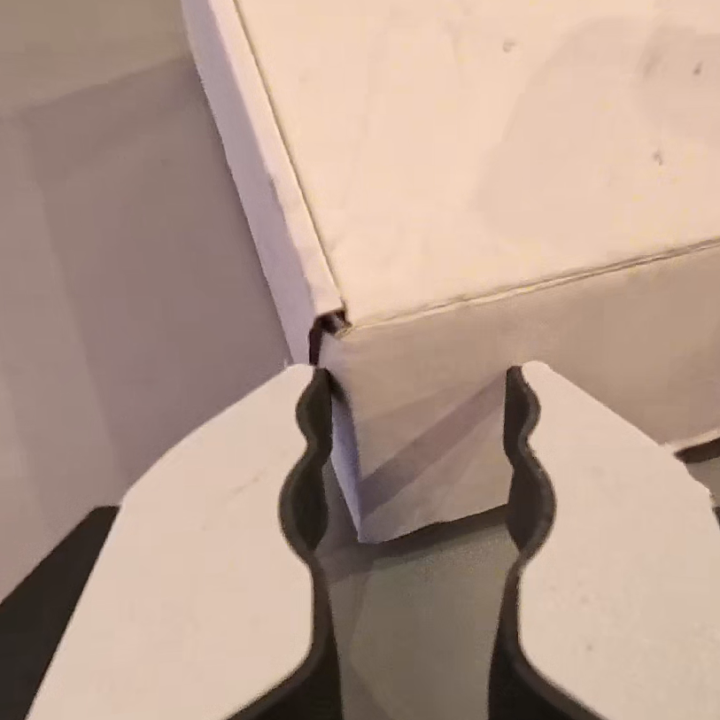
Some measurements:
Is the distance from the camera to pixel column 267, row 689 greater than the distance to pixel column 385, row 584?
no
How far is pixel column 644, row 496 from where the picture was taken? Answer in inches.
3.5 inches
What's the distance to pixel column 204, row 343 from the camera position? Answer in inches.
7.0 inches
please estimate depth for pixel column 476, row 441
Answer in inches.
5.8 inches
